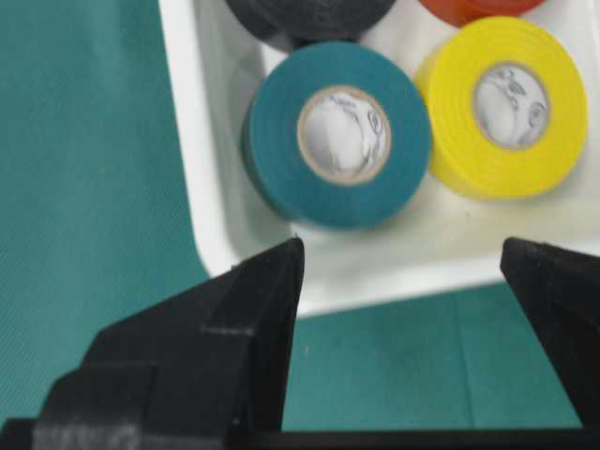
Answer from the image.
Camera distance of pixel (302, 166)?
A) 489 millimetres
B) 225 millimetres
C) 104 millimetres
B) 225 millimetres
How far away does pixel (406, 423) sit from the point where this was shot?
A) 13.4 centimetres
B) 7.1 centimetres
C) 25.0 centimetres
C) 25.0 centimetres
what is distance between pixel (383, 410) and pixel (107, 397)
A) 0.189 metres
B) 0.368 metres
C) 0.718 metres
A) 0.189 metres
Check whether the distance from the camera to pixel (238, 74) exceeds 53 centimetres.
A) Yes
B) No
B) No
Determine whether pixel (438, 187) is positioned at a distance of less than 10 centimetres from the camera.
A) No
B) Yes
A) No
